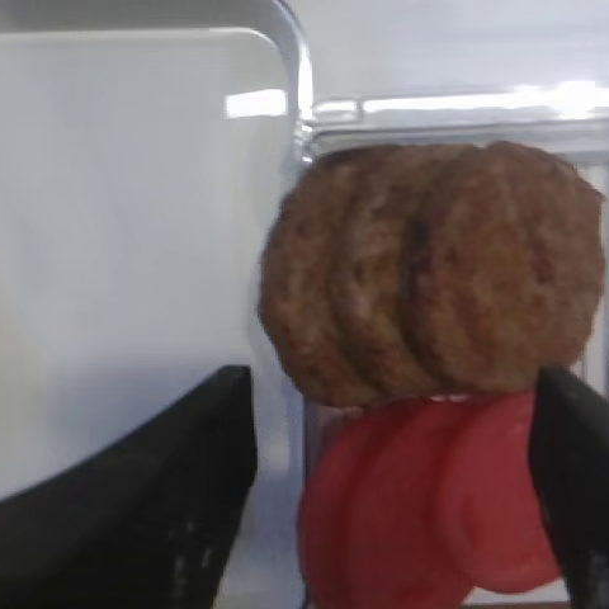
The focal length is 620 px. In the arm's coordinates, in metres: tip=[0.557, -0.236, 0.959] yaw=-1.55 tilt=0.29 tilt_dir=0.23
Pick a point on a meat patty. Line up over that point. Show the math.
Meat patty: at (294, 311)
Where the gripper would land: (405, 346)
Gap right in the image ≈ -0.033 m
Gap up in the image ≈ 0.012 m
Image right, in the arm's axes = (cos(yaw), sin(yaw)) = (cos(-1.55), sin(-1.55)) = (0.021, -1.000)
Image up, in the arm's axes = (-sin(yaw), cos(yaw)) = (1.000, 0.021)
Move = gap right × image right + gap up × image up = -0.033 × (0.021, -1.000) + 0.012 × (1.000, 0.021) = (0.011, 0.033) m
Target = tip + move = (0.557, -0.236) + (0.011, 0.033) = (0.568, -0.203) m
Distance to move = √(0.011² + 0.033²) = 0.035 m
Lined up before the move (within 0.02 m)? 0.035 ≥ 0.02, so no
